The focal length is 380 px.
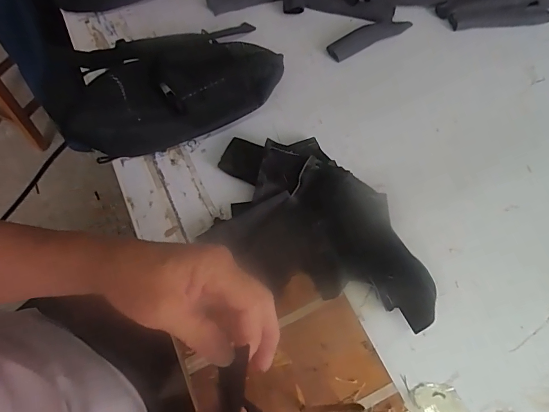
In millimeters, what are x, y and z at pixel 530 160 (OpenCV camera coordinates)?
(338, -60, 515)

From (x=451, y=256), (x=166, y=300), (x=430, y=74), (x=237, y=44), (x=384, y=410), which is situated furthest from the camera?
(x=430, y=74)

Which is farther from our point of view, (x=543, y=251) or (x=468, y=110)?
(x=468, y=110)

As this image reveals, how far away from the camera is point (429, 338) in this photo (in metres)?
0.410

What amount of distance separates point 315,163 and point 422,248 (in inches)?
6.29

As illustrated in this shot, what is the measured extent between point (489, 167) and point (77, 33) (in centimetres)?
67.4

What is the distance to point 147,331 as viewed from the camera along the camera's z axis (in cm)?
47.3

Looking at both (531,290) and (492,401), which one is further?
(531,290)

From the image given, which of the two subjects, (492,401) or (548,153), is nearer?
(492,401)

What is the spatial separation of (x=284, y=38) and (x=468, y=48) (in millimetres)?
287

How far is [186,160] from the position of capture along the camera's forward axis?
51.1 cm

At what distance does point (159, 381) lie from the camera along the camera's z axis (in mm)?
456

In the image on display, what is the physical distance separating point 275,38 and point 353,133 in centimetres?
21.6

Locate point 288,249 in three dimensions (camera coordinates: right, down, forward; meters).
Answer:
(0.015, 0.048, 0.427)

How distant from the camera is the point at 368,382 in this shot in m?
0.380

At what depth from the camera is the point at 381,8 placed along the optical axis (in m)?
0.632

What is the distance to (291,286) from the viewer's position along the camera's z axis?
41.3 centimetres

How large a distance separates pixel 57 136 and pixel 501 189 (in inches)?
59.75

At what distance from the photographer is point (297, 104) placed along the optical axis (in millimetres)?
549

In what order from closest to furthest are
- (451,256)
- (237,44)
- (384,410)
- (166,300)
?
(166,300) → (384,410) → (451,256) → (237,44)

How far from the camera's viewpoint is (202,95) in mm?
493

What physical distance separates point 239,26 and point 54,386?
0.552m

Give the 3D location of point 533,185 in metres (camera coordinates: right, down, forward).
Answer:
(0.330, -0.027, 0.499)
